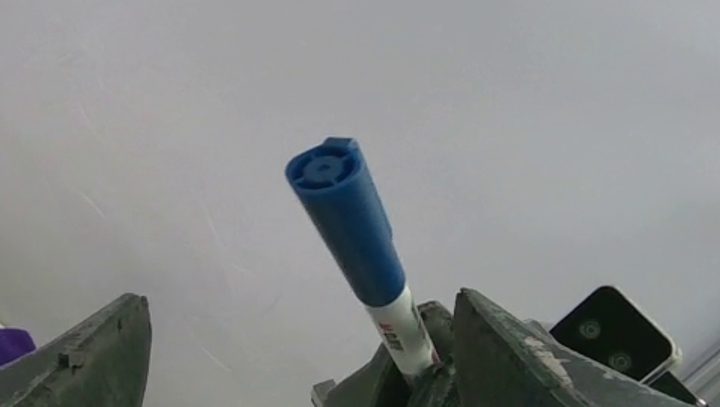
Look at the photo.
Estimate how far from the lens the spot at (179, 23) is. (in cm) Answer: 77.9 centimetres
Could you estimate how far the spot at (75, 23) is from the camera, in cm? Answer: 79.1 centimetres
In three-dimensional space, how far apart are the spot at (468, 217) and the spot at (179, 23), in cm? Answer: 41.6 centimetres
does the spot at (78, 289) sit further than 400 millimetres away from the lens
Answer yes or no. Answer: Yes
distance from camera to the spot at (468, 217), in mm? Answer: 763 millimetres
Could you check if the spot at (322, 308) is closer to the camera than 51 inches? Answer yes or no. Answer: Yes
